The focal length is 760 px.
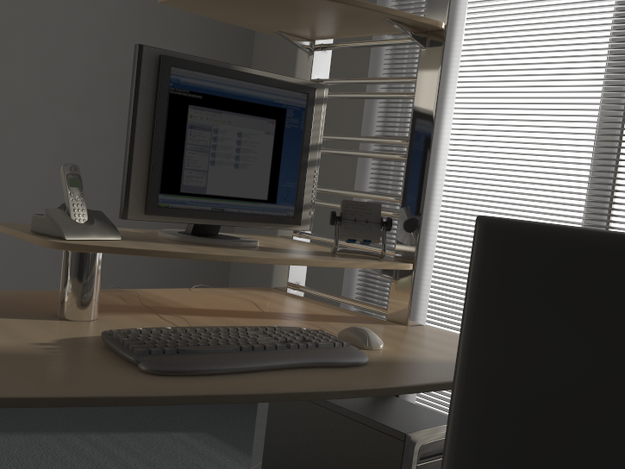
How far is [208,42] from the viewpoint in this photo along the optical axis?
3.61 m

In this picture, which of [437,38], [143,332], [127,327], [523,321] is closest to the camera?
[523,321]

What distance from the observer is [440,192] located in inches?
75.9

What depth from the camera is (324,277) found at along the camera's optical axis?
3365 millimetres

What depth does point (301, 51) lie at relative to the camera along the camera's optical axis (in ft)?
7.34

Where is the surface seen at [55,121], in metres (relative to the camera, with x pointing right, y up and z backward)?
(-1.06, 0.47, -3.16)

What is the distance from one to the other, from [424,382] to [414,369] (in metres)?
0.09

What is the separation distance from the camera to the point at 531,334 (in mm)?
834

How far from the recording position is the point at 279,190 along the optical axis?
189cm

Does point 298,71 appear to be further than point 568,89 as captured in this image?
No

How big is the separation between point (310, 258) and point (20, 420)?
1.83m

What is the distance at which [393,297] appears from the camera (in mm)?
1945

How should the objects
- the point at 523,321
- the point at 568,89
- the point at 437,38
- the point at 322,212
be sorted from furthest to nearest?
the point at 322,212, the point at 568,89, the point at 437,38, the point at 523,321

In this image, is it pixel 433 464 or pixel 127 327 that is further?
pixel 433 464

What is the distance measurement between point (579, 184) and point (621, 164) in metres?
0.16

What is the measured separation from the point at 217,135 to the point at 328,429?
726mm

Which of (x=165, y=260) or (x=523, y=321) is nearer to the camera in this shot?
(x=523, y=321)

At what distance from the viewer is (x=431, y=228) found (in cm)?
192

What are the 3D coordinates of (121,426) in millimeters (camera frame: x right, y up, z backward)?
(-765, -770, -3051)

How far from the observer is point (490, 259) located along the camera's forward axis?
865mm

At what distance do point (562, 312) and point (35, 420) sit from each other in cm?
265

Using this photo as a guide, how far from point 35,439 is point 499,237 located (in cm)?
242

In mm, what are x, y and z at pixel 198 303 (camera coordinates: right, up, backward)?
(-279, -171, -1874)
